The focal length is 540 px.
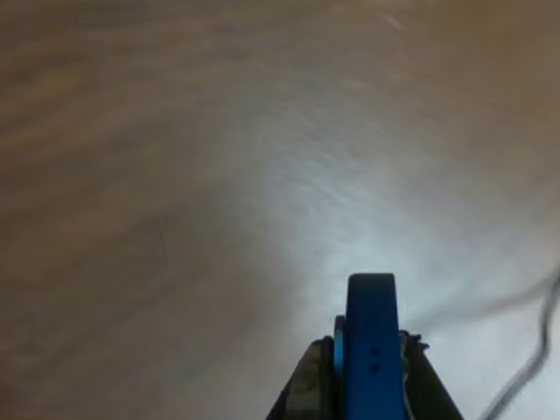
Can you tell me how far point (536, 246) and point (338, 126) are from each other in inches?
7.36

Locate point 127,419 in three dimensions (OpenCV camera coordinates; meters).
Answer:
(-0.043, 0.060, 0.166)

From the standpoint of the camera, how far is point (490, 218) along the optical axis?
27.3 centimetres

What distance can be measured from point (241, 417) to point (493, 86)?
193 mm

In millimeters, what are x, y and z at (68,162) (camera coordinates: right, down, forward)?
(-52, -12, 145)

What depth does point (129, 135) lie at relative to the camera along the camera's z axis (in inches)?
6.01

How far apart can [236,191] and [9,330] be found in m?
0.070

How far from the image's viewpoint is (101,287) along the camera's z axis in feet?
0.508

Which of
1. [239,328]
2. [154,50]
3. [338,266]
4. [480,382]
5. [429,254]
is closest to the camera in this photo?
[154,50]

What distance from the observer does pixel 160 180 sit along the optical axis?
160 mm

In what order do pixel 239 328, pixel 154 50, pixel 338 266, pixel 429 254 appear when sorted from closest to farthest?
pixel 154 50
pixel 239 328
pixel 338 266
pixel 429 254

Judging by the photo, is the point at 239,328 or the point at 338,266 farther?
the point at 338,266

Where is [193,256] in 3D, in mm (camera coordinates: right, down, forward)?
(-25, 14, 170)

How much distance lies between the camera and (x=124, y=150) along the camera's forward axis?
152mm

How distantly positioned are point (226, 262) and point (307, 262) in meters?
0.034

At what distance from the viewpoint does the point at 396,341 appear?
70 mm

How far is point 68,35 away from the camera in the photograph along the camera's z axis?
14.0 centimetres

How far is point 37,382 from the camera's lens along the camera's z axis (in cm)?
14.9

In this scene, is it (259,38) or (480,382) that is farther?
(480,382)

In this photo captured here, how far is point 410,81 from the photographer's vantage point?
0.219 m

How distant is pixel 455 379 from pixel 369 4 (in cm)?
19.3
